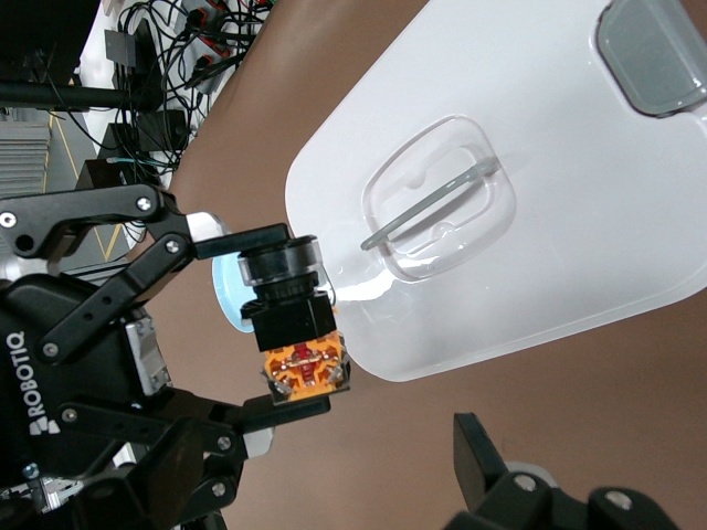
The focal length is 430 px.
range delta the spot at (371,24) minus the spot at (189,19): -21.6 centimeters
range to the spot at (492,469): 11.3 centimeters
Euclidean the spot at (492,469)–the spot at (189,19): 83.7 centimeters
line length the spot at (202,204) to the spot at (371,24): 55.2 centimeters
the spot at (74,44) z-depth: 90.0 centimeters
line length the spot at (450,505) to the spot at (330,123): 51.6 centimeters
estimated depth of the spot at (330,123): 37.2 centimeters
